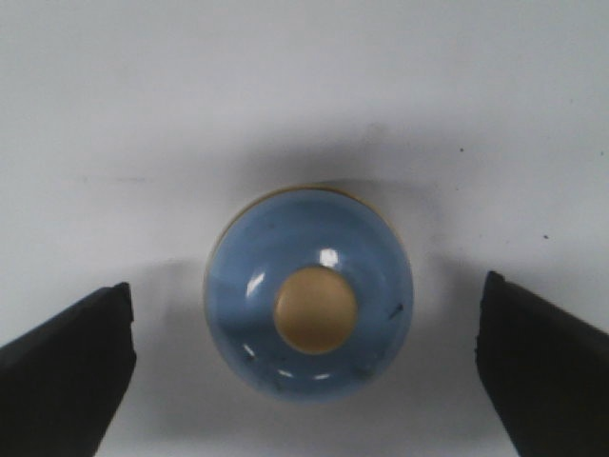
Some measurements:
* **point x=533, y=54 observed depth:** 0.162 meters
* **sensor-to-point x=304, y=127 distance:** 0.157 meters
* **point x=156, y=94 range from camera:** 0.155 meters
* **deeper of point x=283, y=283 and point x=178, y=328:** Point x=178, y=328
